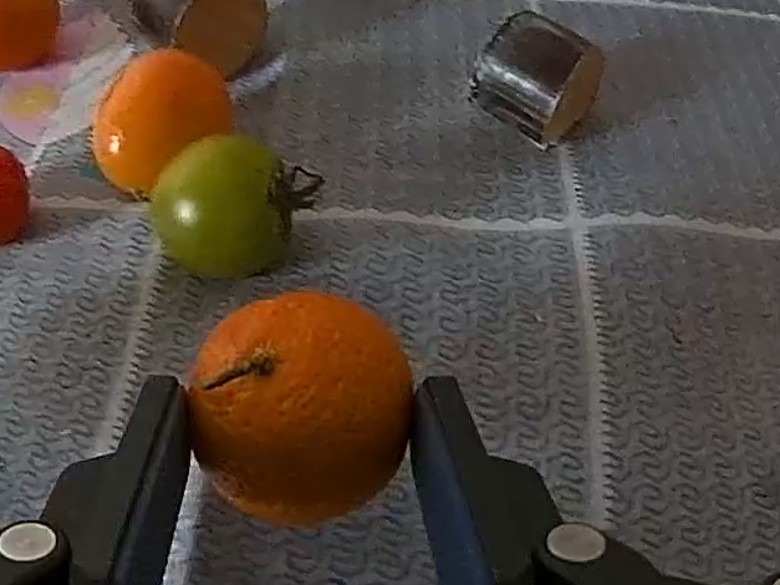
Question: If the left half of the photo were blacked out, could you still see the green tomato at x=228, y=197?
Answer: no

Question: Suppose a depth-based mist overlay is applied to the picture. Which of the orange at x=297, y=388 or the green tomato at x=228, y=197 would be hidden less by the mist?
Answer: the orange

